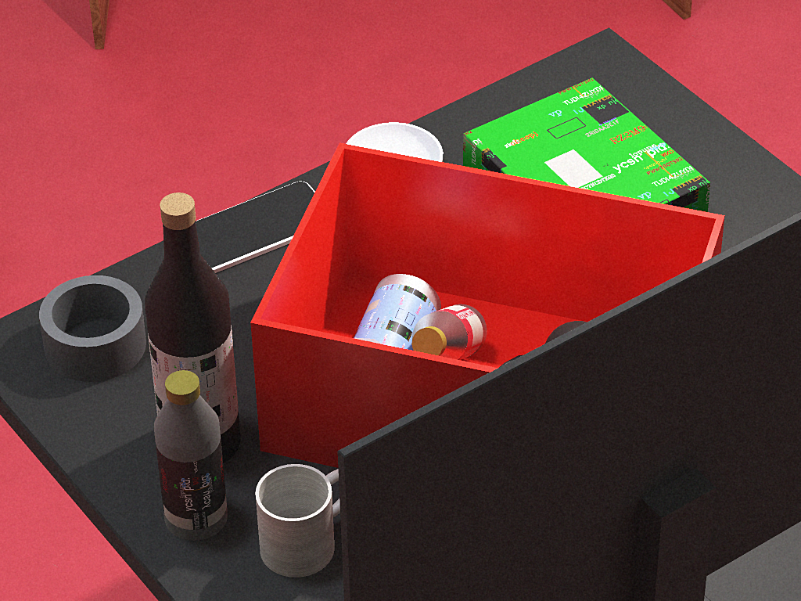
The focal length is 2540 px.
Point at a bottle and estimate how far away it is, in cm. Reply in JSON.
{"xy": [192, 321], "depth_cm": 226.1}
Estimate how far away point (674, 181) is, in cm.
258.7
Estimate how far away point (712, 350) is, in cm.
192.4
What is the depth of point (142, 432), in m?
2.428
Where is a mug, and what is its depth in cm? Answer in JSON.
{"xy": [296, 519], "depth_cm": 224.4}
